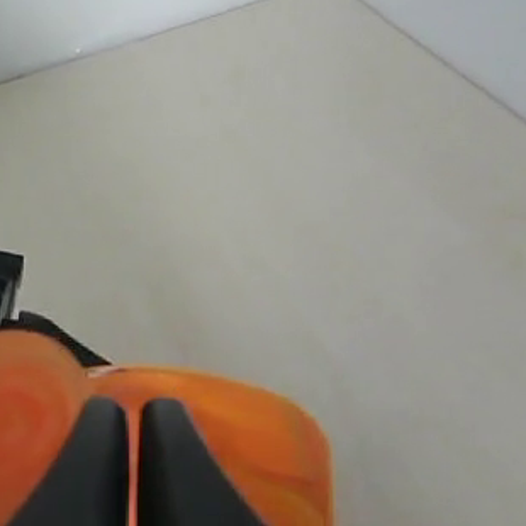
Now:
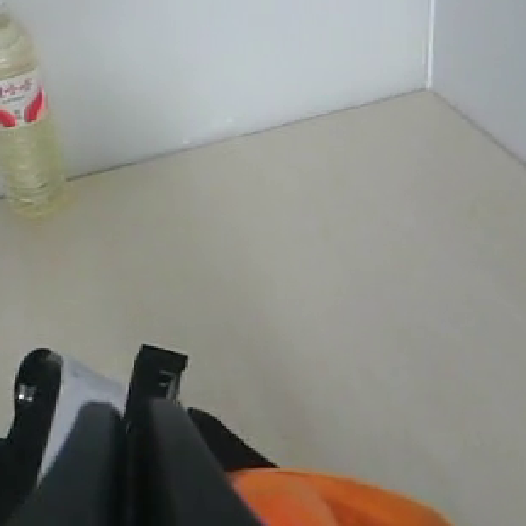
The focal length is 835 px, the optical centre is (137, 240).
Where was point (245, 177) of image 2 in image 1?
[140, 83]
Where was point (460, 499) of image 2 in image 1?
[356, 393]
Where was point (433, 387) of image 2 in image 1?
[330, 282]
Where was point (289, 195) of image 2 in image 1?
[186, 99]
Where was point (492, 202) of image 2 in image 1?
[394, 91]
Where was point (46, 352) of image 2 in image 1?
out of view
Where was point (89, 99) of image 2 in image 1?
out of view
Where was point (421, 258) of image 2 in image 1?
[321, 153]
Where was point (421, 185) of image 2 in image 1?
[322, 79]
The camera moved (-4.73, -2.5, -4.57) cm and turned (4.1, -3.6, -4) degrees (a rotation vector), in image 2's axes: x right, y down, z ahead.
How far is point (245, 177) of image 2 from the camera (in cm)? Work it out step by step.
In image 1: (140, 83)
Lens distortion: small
Without the rotation = (140, 83) rotated by (-4.1, 3.6, 4) degrees = (201, 146)
Parallax in x = 201 - 245 = -44 px
Pixels from centre = 201 - 137 = 64 px
Depth = (focal length * move right - pixels from centre * move ahead) / parallax = (835 * (-4.73) - 64 * (-4.57)) / (-44) = (-3949.55 - (-292.48)) / (-44) = -3657.07 / (-44) = 83.1 cm
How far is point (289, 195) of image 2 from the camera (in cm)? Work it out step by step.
In image 1: (186, 99)
Lens distortion: small
Without the rotation = (186, 99) rotated by (-4.1, 3.6, 4) degrees = (246, 165)
Parallax in x = 246 - 289 = -43 px
Pixels from centre = 246 - 137 = 109 px
Depth = (focal length * move right - pixels from centre * move ahead) / parallax = (835 * (-4.73) - 109 * (-4.57)) / (-43) = (-3949.55 - (-498.13)) / (-43) = -3451.42 / (-43) = 80.3 cm
